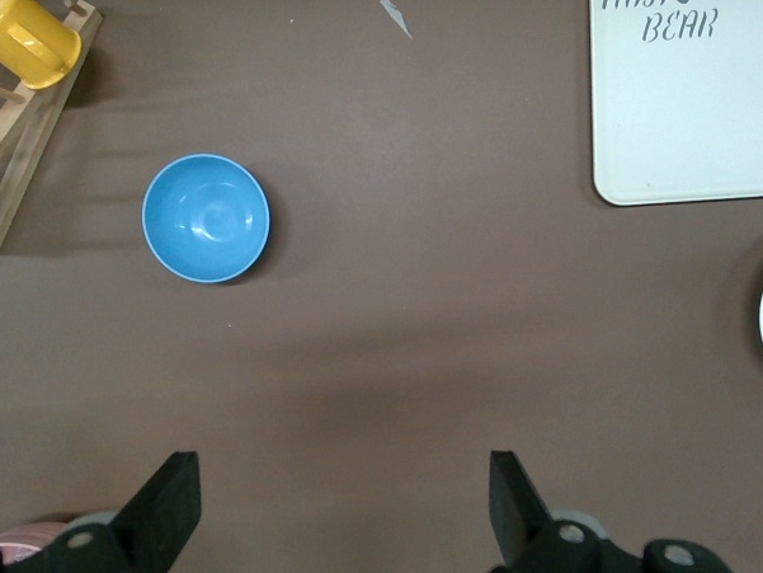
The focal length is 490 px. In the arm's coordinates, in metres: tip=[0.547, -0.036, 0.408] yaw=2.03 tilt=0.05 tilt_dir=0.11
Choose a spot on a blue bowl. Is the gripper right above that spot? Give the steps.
Blue bowl: at (205, 207)
Spot straight below the gripper: (374, 281)
Error right in the image ≈ -0.188 m
Error up in the image ≈ 0.090 m
Image right, in the arm's axes = (cos(yaw), sin(yaw)) = (cos(2.03), sin(2.03)) = (-0.443, 0.896)
Image up, in the arm's axes = (-sin(yaw), cos(yaw)) = (-0.896, -0.443)
Move = error right * image right + error up * image up = -0.188 * (-0.443, 0.896) + 0.090 * (-0.896, -0.443) = (0.003, -0.208) m
New position = tip + move = (0.547, -0.036) + (0.003, -0.208) = (0.550, -0.244) m
Distance to move = sqrt(0.003^2 + (-0.208)^2) = 0.208 m
Lined up (within 0.02 m)? 0.208 >= 0.02, so no
